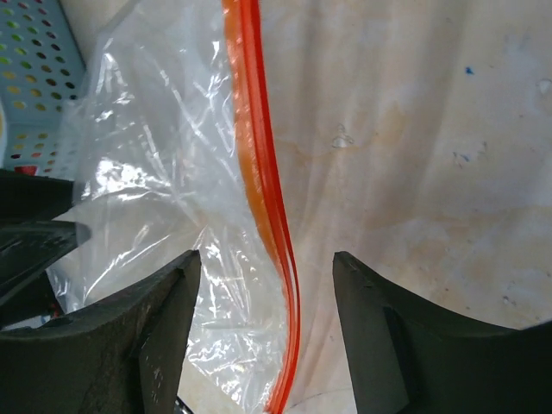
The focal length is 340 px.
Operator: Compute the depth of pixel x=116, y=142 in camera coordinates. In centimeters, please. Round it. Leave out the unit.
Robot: 31
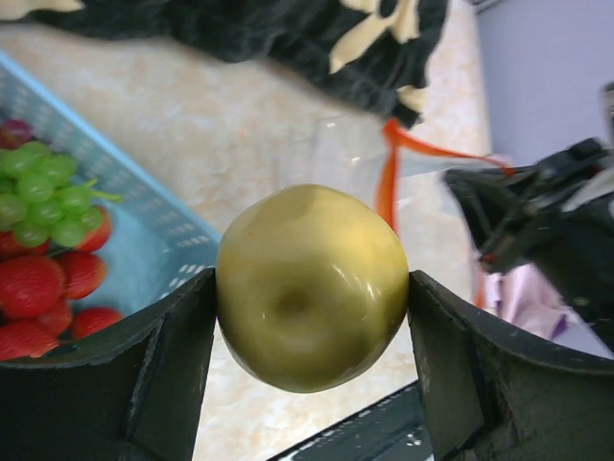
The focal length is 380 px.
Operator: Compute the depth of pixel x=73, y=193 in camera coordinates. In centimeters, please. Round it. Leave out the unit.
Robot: 25
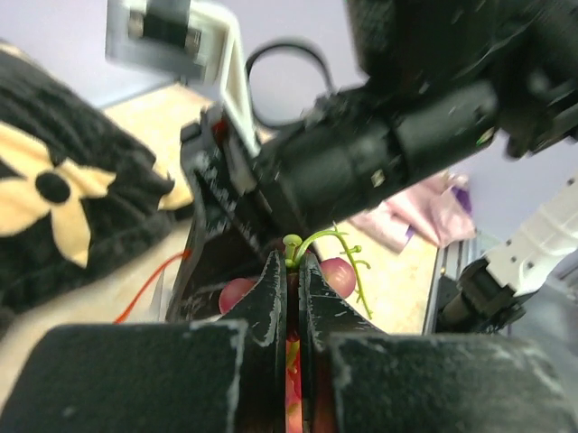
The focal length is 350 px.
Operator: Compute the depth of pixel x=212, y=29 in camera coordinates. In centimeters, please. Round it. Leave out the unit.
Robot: 12
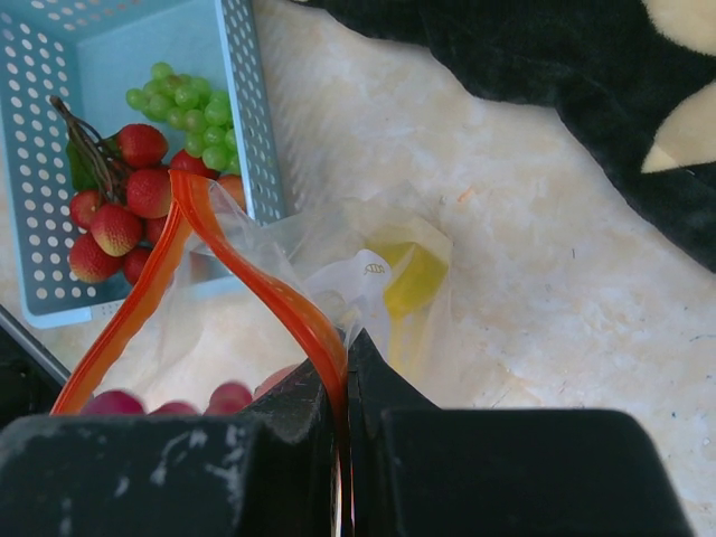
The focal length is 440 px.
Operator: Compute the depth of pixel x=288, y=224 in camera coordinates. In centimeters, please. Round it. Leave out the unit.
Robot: 36
